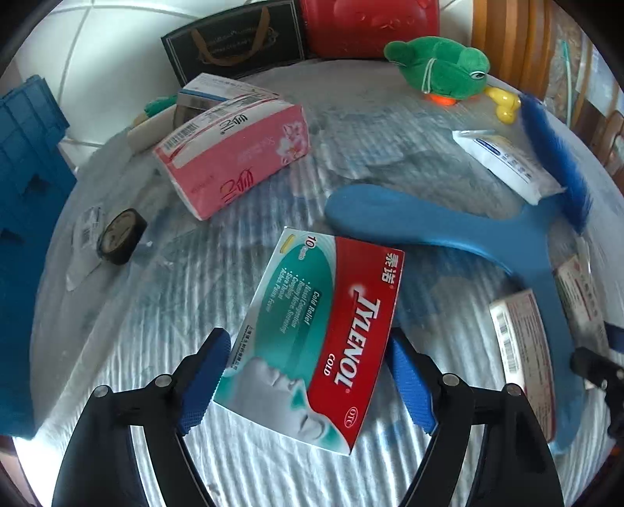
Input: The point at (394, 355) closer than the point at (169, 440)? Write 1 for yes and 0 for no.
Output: 0
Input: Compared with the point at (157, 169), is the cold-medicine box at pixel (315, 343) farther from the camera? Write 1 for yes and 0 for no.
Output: 0
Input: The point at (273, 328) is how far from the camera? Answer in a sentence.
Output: From where the picture was taken, the point at (273, 328) is about 111 mm away.
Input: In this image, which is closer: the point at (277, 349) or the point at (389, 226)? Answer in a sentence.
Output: Weighing the point at (277, 349) against the point at (389, 226) for camera distance, the nearer is the point at (277, 349).
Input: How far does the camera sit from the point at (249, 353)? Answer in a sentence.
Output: The point at (249, 353) is at a depth of 107 mm.
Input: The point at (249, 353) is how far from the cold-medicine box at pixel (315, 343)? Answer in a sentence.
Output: The point at (249, 353) lies at a distance from the cold-medicine box at pixel (315, 343) of about 32 mm.
